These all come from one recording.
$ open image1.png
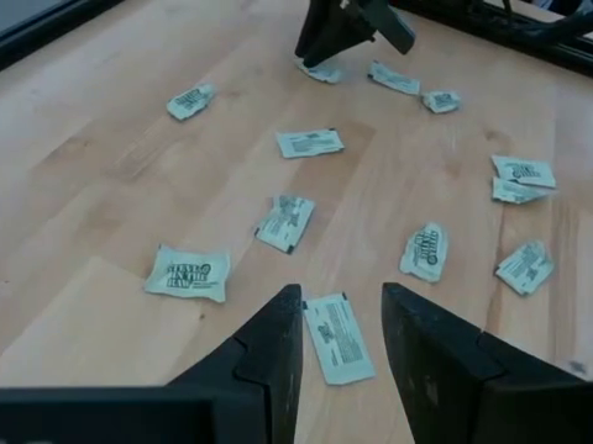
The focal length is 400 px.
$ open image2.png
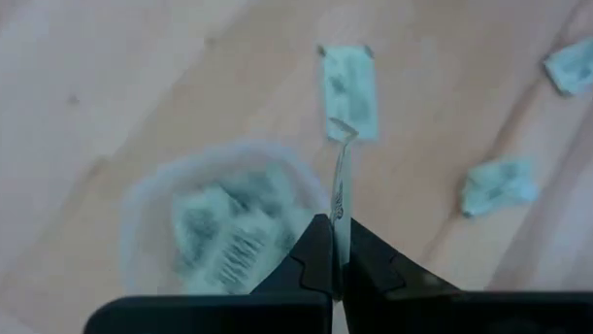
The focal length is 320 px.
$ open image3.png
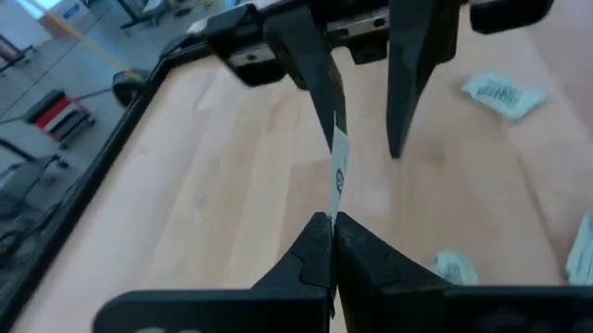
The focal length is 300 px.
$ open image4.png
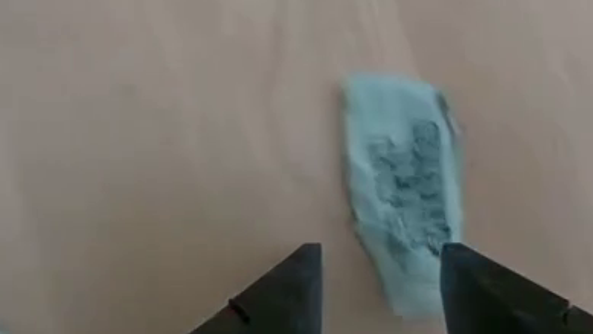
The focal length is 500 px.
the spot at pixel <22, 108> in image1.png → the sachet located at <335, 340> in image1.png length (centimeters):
34.1
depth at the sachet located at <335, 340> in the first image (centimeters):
27.3
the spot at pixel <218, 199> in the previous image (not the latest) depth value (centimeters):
31.6
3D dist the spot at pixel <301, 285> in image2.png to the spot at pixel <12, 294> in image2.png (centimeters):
18.8
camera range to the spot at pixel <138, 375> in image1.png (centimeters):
24.3
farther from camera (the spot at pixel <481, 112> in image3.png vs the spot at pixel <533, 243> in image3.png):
spot at pixel <481, 112> in image3.png
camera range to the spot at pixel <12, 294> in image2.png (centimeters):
16.5
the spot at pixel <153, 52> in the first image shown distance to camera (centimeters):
43.9
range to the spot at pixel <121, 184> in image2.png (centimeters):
17.8
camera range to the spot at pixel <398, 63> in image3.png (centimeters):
13.4
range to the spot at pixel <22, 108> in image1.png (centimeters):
36.2
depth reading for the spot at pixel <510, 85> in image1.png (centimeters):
50.5
